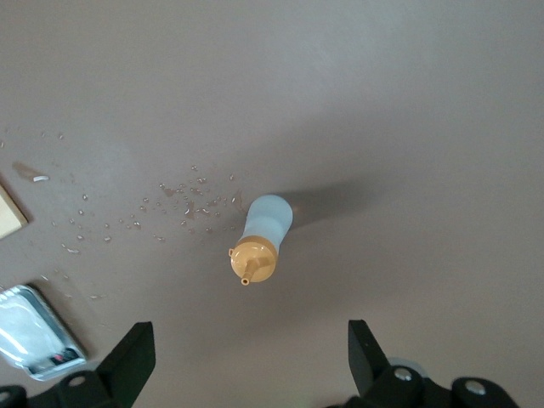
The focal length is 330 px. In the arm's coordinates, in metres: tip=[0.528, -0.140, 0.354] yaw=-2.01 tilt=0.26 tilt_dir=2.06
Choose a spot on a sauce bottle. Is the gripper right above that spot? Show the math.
Sauce bottle: pixel (263, 238)
Spot straight below the gripper: (300, 170)
Error right in the picture ~ -0.033 m
Error up in the picture ~ -0.052 m
Picture right, in the arm's axes = (cos(yaw), sin(yaw)) = (cos(-2.01), sin(-2.01)) = (-0.425, -0.905)
Picture up, in the arm's axes = (-sin(yaw), cos(yaw)) = (0.905, -0.425)
Move = error right * picture right + error up * picture up = -0.033 * (-0.425, -0.905) + (-0.052) * (0.905, -0.425) = (-0.033, 0.052) m
Target = tip + move = (0.528, -0.140) + (-0.033, 0.052) = (0.495, -0.088) m
Distance to move = sqrt((-0.033)**2 + 0.052**2) = 0.062 m
Lined up (within 0.02 m)? 0.062 >= 0.02, so no
